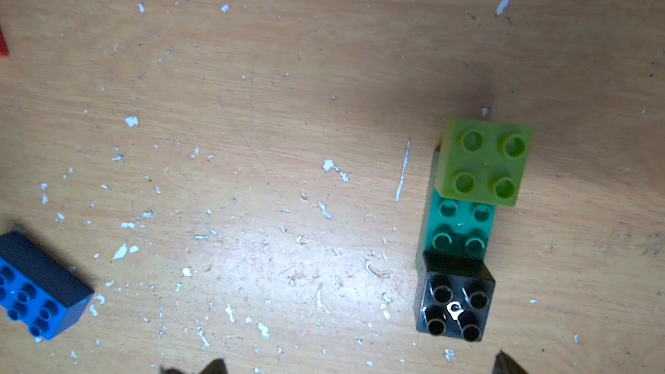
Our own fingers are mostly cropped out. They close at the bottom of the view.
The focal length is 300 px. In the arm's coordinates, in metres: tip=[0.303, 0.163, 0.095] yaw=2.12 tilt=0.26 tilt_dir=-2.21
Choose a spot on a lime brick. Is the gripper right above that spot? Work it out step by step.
Lime brick: pixel (484, 161)
Going straight down, the gripper lands at: (369, 259)
Gap right in the image: about 0.047 m
Gap up in the image: about 0.058 m
Image right, in the arm's axes = (cos(yaw), sin(yaw)) = (cos(2.12), sin(2.12)) = (-0.522, 0.853)
Image up, in the arm's axes = (-sin(yaw), cos(yaw)) = (-0.853, -0.522)
Move = gap right * image right + gap up * image up = 0.047 * (-0.522, 0.853) + 0.058 * (-0.853, -0.522) = (-0.074, 0.010) m
Target = tip + move = (0.303, 0.163) + (-0.074, 0.010) = (0.229, 0.173) m
Length of the move = sqrt((-0.074)^2 + 0.010^2) = 0.075 m
Lined up (within 0.02 m)? 0.075 >= 0.02, so no
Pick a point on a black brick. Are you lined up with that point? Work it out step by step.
Black brick: pixel (454, 303)
Going straight down, the gripper lands at: (369, 259)
Gap right in the image: about 0.041 m
Gap up in the image: about -0.003 m
Image right, in the arm's axes = (cos(yaw), sin(yaw)) = (cos(2.12), sin(2.12)) = (-0.522, 0.853)
Image up, in the arm's axes = (-sin(yaw), cos(yaw)) = (-0.853, -0.522)
Move = gap right * image right + gap up * image up = 0.041 * (-0.522, 0.853) + (-0.003) * (-0.853, -0.522) = (-0.019, 0.037) m
Target = tip + move = (0.303, 0.163) + (-0.019, 0.037) = (0.284, 0.200) m
Length of the move = sqrt((-0.019)^2 + 0.037^2) = 0.042 m
Lined up (within 0.02 m)? 0.042 >= 0.02, so no
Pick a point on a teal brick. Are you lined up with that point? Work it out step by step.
Teal brick: pixel (461, 226)
Going straight down, the gripper lands at: (369, 259)
Gap right in the image: about 0.045 m
Gap up in the image: about 0.026 m
Image right, in the arm's axes = (cos(yaw), sin(yaw)) = (cos(2.12), sin(2.12)) = (-0.522, 0.853)
Image up, in the arm's axes = (-sin(yaw), cos(yaw)) = (-0.853, -0.522)
Move = gap right * image right + gap up * image up = 0.045 * (-0.522, 0.853) + 0.026 * (-0.853, -0.522) = (-0.046, 0.025) m
Target = tip + move = (0.303, 0.163) + (-0.046, 0.025) = (0.257, 0.188) m
Length of the move = sqrt((-0.046)^2 + 0.025^2) = 0.052 m
Lined up (within 0.02 m)? 0.052 >= 0.02, so no
